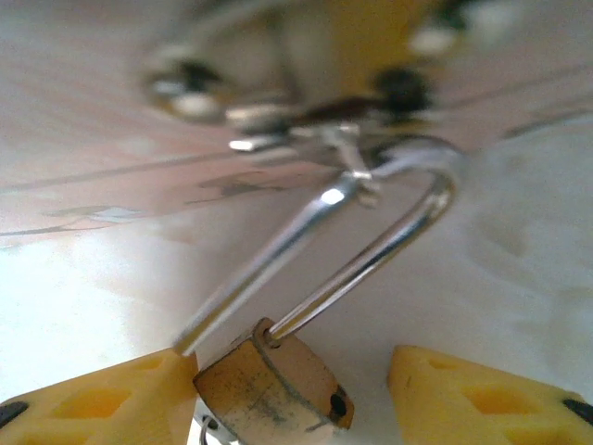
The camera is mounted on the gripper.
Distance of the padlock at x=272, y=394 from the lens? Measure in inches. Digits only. 3.1
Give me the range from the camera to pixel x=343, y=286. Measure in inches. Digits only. 3.8
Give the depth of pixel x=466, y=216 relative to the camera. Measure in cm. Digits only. 9.2
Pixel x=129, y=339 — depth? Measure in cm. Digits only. 10.5
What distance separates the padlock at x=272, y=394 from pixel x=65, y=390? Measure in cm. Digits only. 4.0
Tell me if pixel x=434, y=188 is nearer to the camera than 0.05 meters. no
